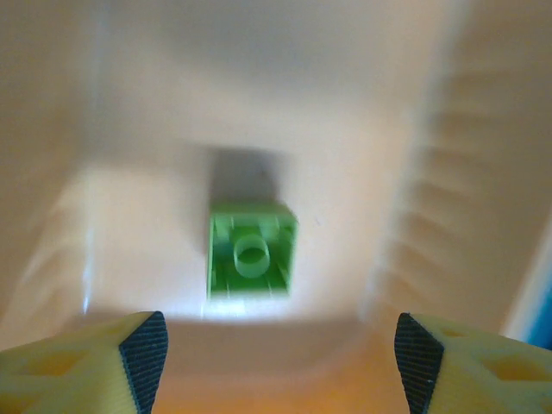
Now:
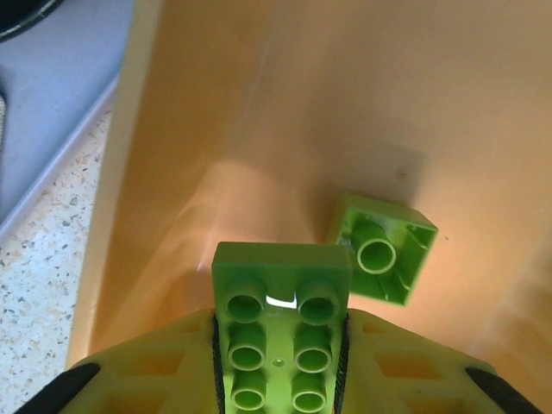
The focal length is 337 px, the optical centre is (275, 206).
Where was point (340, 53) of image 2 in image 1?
[173, 70]
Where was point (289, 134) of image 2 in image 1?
[143, 156]
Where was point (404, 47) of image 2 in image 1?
[233, 56]
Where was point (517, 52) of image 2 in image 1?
[331, 47]
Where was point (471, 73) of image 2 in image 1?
[299, 71]
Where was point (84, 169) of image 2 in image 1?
out of view
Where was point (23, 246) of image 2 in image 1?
out of view
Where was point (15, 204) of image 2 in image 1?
out of view
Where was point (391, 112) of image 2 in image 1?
[237, 118]
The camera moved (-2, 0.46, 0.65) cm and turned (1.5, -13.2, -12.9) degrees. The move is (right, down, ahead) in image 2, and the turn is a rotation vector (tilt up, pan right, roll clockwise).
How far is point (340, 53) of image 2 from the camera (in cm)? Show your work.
In image 1: (173, 70)
Lens distortion: small
With the camera's turn undone = (173, 70) rotated by (-1.5, 13.2, 12.9) degrees = (284, 74)
Disparity in x = 284 − 340 = -56 px
Pixels from centre = 284 − 275 = 9 px
Depth = (focal length × move right − pixels from centre × move ahead) ÷ disparity = (337 × (-2) − 9 × 0.65) ÷ (-56) = (-674 − 5.85) ÷ (-56) = -679.85 ÷ (-56) = 12.1 cm
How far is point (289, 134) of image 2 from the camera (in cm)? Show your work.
In image 1: (143, 156)
Lens distortion: small
With the camera's turn undone = (143, 156) rotated by (-1.5, 13.2, 12.9) degrees = (239, 149)
Disparity in x = 239 − 289 = -50 px
Pixels from centre = 239 − 275 = -36 px
Depth = (focal length × move right − pixels from centre × move ahead) ÷ disparity = (337 × (-2) − (-36) × 0.65) ÷ (-50) = (-674 − (-23.4)) ÷ (-50) = -650.6 ÷ (-50) = 13.0 cm
